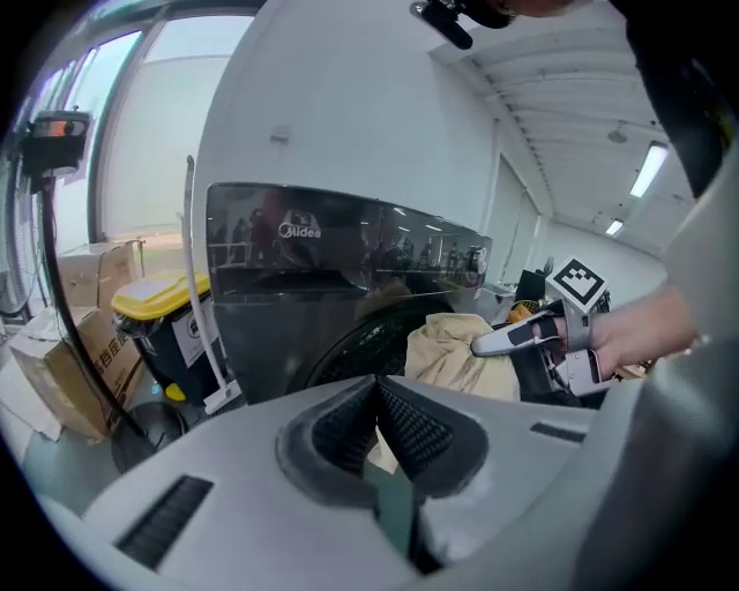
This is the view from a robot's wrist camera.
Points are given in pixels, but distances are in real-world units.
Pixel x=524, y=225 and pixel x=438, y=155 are 3072 mm apart.
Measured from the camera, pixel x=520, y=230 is 2625 mm away.
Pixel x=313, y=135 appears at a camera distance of 670 mm.
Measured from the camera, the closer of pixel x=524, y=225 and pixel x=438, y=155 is pixel x=438, y=155.
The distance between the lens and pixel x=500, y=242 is 2295 mm.
